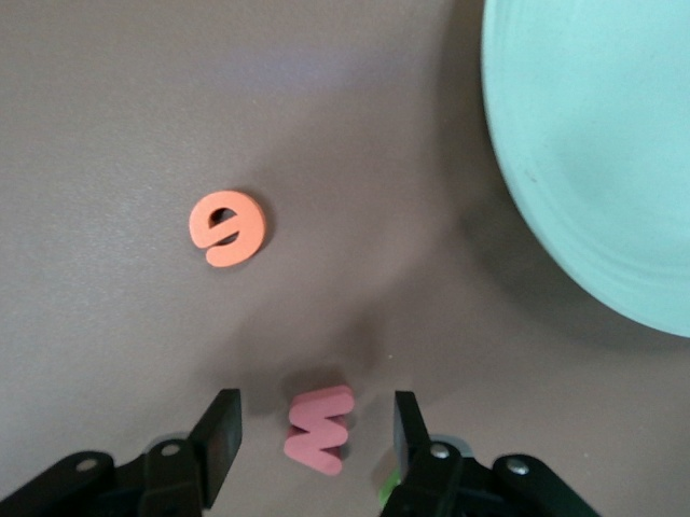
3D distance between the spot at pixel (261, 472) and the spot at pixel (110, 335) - 0.08 meters.
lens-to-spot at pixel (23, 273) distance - 0.15 meters.
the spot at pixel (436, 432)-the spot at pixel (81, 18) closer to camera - The spot at pixel (81, 18).
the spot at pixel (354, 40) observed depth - 0.14 meters.
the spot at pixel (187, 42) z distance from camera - 0.14 meters.
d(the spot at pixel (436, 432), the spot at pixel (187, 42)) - 0.18 meters.
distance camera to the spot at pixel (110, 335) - 0.16 meters.
